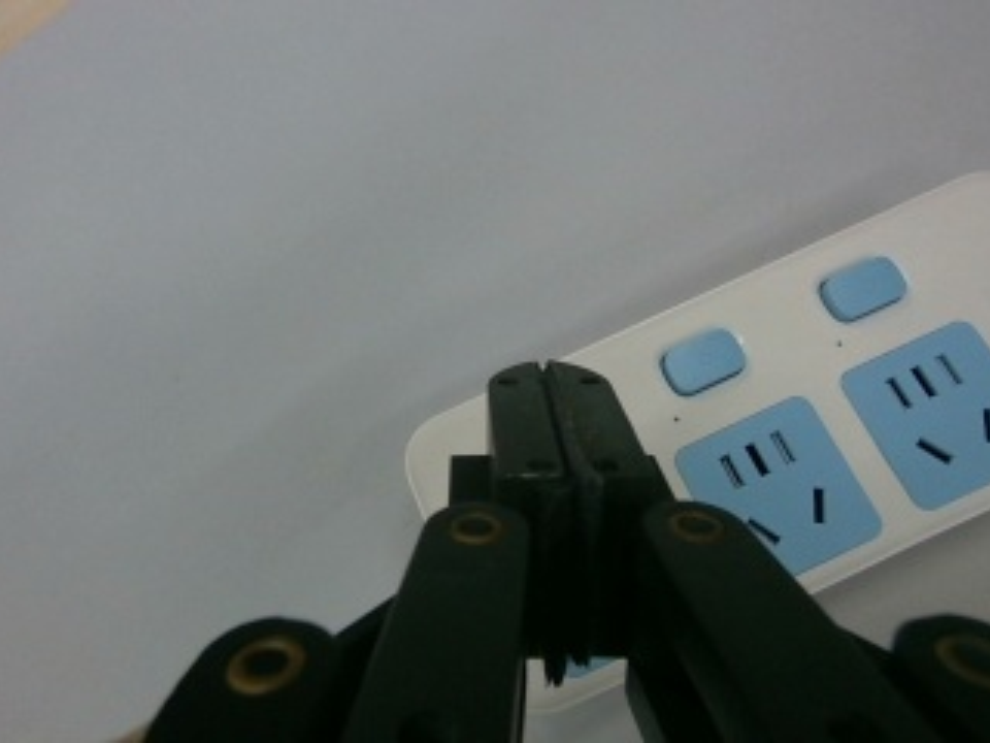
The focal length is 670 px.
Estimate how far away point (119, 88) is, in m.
0.238
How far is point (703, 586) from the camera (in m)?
0.063
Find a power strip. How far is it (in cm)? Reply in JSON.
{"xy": [858, 394], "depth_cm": 15.2}
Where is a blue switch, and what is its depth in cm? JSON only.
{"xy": [864, 286], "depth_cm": 15.7}
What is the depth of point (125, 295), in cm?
21.3
